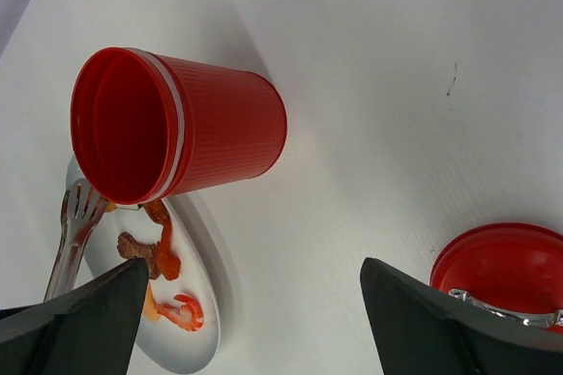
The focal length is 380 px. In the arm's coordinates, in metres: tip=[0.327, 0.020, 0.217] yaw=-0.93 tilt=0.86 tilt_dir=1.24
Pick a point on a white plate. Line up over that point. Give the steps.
White plate: at (181, 352)
Where the gripper would land: (388, 200)
Gap right in the image: about -0.238 m
Gap up in the image: about -0.208 m
Image right, in the arm's axes = (cos(yaw), sin(yaw)) = (cos(-0.93), sin(-0.93)) = (0.598, -0.802)
Image up, in the arm's axes = (-sin(yaw), cos(yaw)) = (0.802, 0.598)
Move = gap right * image right + gap up * image up = -0.238 * (0.598, -0.802) + (-0.208) * (0.802, 0.598) = (-0.309, 0.066) m
New position = tip + move = (0.327, 0.020) + (-0.309, 0.066) = (0.018, 0.086) m
Length of the move = sqrt((-0.309)^2 + 0.066^2) = 0.316 m
Lined up before the move (within 0.02 m)? 0.316 >= 0.02, so no
